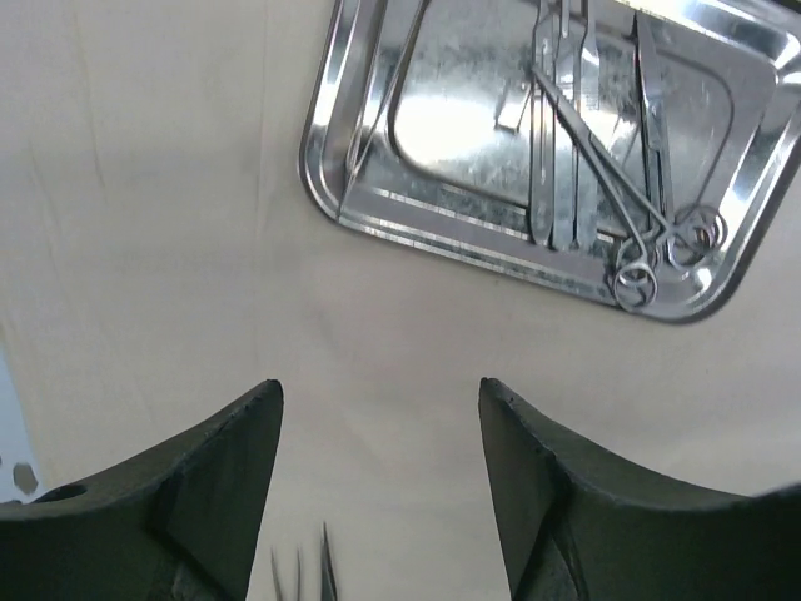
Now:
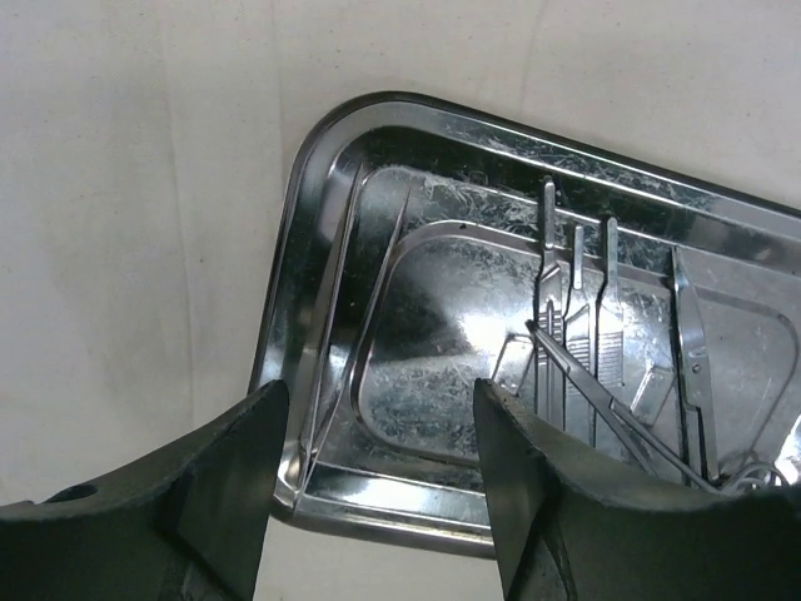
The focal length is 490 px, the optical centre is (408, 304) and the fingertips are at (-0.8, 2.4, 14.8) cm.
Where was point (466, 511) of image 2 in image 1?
[473, 238]
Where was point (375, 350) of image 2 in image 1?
[408, 82]
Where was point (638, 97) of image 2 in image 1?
out of view
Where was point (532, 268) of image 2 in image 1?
[531, 16]
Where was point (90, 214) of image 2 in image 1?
out of view
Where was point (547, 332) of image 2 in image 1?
[541, 70]
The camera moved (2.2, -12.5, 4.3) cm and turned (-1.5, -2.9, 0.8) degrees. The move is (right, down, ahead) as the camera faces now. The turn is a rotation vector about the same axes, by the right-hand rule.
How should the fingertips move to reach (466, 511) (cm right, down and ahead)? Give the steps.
Same point in image 1: (473, 238)
Lens distortion: small
Corrected for the turn = (473, 238) rotated by (1.5, 2.9, -0.8) degrees = (498, 223)
Disparity in y = 223 - 511 = -288 px
Pixels from centre = 223 - 304 = -81 px
Depth = (focal length · move down - pixels from centre · move ahead) / disparity = (490 · (-12.5) - (-81) · 4.3) / (-288) = (-6125 - (-348.3)) / (-288) = -5776.7 / (-288) = 20.1 cm
Right of the camera = (x - centre x) · depth / focal length = (466 - 408) · 20.1 / 490 = 2.4 cm
Down from the camera = (y - centre y) · depth / focal length = (511 - 304) · 20.1 / 490 = 8.5 cm
Offset = (right, down, depth) - fingertips = (2.4, 8.5, 20.1) - (-0.8, 2.4, 14.8) = (3.2, 6.1, 5.3) cm
If I closed now, would that point be between the fingertips? no
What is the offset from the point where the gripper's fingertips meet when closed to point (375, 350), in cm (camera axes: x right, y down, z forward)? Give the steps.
Same point in image 1: (408, 82)
Lens distortion: small
Corrected for the turn = (408, 82) rotated by (1.5, 2.9, -0.8) degrees = (430, 66)
Disparity in y = 66 - 350 = -284 px
Pixels from centre = 66 - 304 = -238 px
Depth = (focal length · move down - pixels from centre · move ahead) / disparity = (490 · (-12.5) - (-238) · 4.3) / (-284) = (-6125 - (-1023.4)) / (-284) = -5101.6 / (-284) = 18.0 cm
Right of the camera = (x - centre x) · depth / focal length = (375 - 408) · 18.0 / 490 = -1.2 cm
Down from the camera = (y - centre y) · depth / focal length = (350 - 304) · 18.0 / 490 = 1.7 cm
Offset = (right, down, depth) - fingertips = (-1.2, 1.7, 18.0) - (-0.8, 2.4, 14.8) = (-0.4, -0.7, 3.2) cm
If I closed now, would that point be between the fingertips? no
